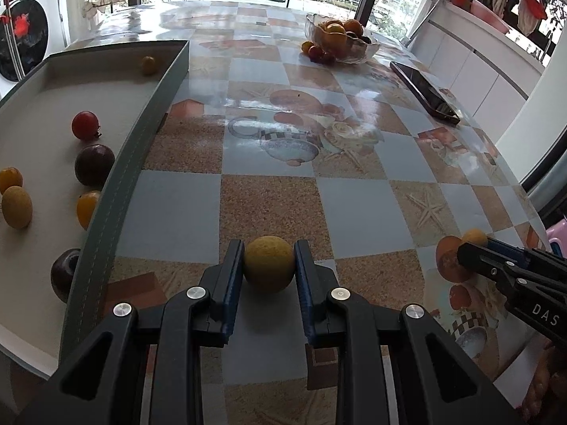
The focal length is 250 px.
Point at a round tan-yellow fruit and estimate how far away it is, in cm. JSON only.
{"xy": [267, 263], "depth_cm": 10.1}
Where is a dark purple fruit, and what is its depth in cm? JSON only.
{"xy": [93, 162], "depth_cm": 11.7}
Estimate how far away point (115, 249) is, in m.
0.11
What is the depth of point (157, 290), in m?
0.10
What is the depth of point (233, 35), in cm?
32.5
